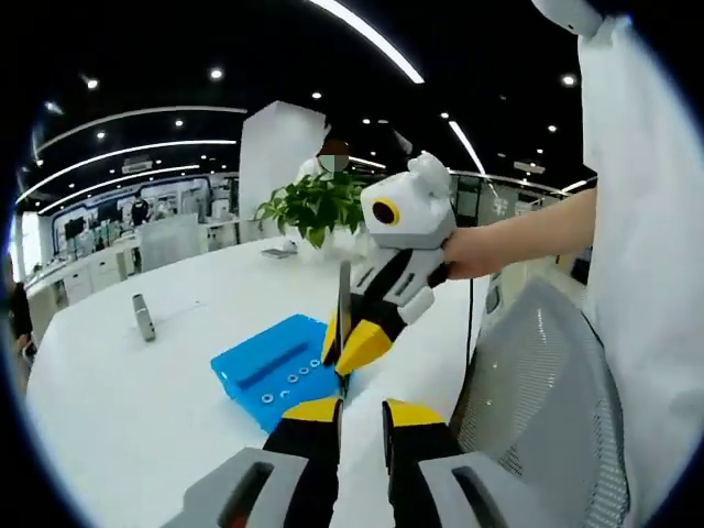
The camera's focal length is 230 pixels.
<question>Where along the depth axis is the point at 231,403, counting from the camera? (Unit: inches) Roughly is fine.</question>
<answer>About 9 inches.</answer>
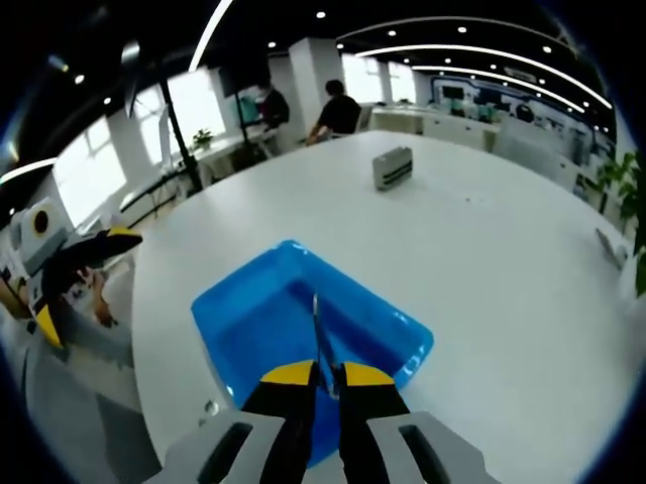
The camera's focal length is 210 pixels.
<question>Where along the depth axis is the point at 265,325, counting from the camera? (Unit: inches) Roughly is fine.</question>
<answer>About 8 inches.</answer>
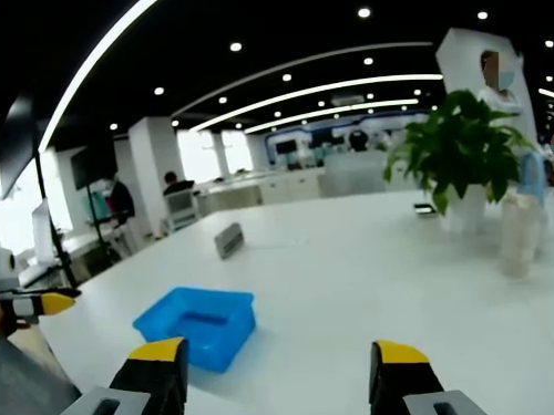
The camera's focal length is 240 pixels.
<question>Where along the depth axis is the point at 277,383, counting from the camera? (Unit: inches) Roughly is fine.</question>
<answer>About 8 inches.</answer>
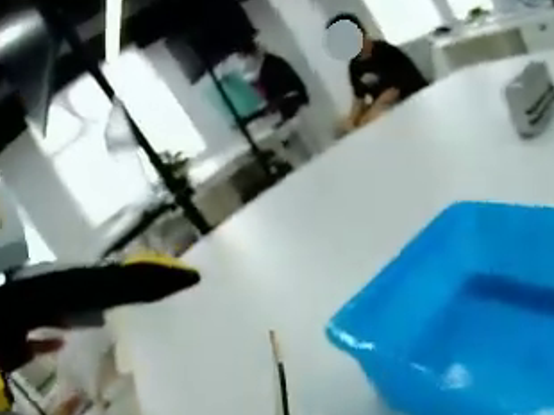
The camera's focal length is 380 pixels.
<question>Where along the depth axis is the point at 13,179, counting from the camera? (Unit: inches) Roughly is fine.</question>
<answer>About 136 inches.</answer>
